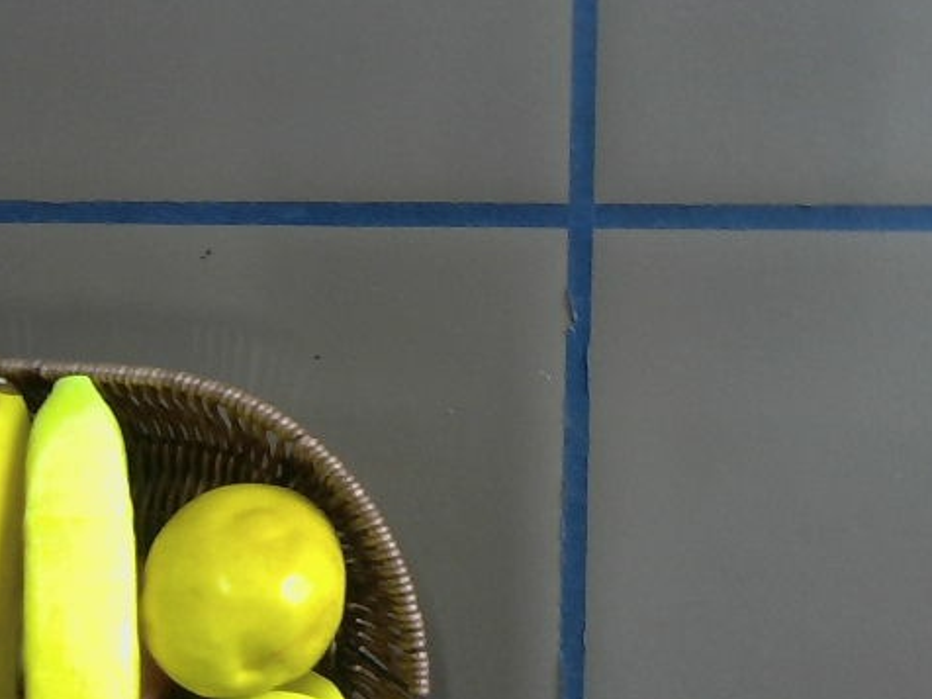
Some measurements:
How broad is the round yellow fruit seen at [241, 600]? Measure in cm. Round it. Don't use digits.

Seven centimetres

